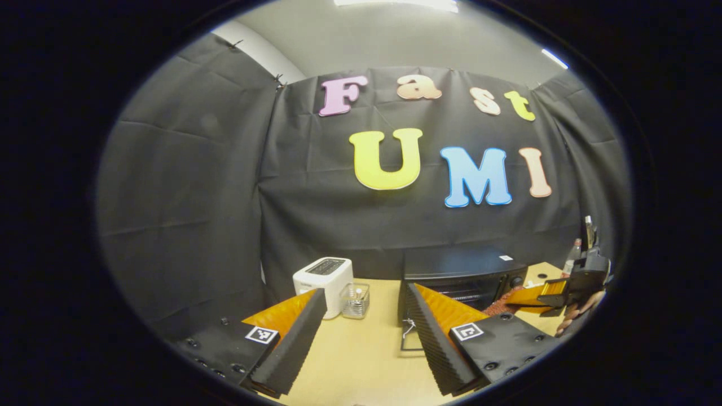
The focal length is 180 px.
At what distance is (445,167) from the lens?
0.770m

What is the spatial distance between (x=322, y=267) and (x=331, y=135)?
0.740 m

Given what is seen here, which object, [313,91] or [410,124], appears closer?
[410,124]

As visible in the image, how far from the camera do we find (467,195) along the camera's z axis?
73.7 cm

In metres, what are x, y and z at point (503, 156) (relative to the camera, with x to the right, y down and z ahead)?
(0.759, -0.299, 0.706)

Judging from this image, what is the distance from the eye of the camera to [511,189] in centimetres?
67.9

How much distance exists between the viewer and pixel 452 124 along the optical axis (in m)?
0.786

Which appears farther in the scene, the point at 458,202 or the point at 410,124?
the point at 410,124

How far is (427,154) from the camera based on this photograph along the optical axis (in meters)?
0.794

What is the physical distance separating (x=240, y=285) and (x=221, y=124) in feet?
2.855

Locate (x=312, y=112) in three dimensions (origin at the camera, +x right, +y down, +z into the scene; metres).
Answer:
(-0.297, -0.643, 0.930)

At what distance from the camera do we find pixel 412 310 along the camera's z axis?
0.386 ft

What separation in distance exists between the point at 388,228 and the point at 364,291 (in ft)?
1.153

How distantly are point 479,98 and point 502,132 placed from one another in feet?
1.026

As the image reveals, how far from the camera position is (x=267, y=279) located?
0.893 meters

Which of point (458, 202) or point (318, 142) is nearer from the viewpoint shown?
point (458, 202)

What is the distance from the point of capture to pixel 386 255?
2.603ft

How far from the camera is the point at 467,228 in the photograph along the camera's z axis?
0.722 meters

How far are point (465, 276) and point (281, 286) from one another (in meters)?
0.968

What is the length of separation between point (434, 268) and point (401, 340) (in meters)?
0.248

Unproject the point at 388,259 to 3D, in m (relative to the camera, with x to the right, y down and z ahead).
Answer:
(0.123, 0.282, 0.791)
